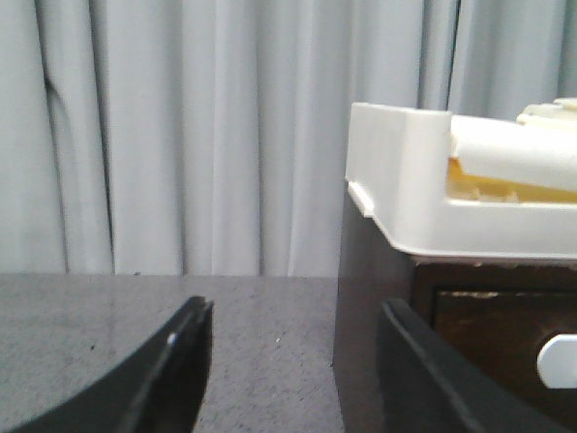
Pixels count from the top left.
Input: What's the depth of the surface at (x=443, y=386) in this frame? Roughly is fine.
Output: 8 cm
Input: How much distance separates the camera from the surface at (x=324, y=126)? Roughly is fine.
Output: 71 cm
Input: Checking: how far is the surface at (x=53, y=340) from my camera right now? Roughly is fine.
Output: 58 cm
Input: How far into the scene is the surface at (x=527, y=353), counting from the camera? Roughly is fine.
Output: 25 cm
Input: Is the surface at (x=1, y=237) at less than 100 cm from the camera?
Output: yes
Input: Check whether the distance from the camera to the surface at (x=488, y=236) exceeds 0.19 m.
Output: yes
